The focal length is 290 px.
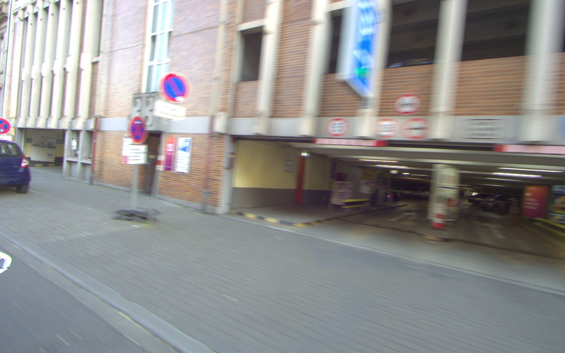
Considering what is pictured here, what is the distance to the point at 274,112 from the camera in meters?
7.27

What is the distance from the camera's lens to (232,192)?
27.5 feet

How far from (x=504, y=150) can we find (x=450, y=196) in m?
5.60

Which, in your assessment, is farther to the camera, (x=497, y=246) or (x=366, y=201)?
(x=366, y=201)

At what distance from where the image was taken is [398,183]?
42.6 m

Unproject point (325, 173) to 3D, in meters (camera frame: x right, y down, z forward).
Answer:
(2.03, -0.50, 14.27)

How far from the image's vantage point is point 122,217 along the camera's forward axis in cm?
642

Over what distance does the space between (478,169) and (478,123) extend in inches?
274

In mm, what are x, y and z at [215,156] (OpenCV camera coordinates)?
(-1882, -743, 8050)

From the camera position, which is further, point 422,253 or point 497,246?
point 497,246

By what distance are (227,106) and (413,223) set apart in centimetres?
782

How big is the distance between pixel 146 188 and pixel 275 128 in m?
5.94

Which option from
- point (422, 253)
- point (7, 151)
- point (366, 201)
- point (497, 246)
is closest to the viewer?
point (422, 253)

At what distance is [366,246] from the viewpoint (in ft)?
20.3

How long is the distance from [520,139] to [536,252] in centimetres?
444

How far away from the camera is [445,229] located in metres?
9.13

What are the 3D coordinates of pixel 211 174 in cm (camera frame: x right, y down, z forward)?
(-201, -27, 809)

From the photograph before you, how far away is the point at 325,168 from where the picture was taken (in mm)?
14230

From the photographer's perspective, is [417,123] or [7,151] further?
[7,151]

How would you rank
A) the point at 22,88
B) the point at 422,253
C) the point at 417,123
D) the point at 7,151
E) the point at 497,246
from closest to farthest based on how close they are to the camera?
the point at 417,123, the point at 422,253, the point at 497,246, the point at 7,151, the point at 22,88

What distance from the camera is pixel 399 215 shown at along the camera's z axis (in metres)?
13.5

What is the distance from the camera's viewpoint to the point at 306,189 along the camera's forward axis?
12.8m

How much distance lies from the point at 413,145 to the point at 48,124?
648 inches
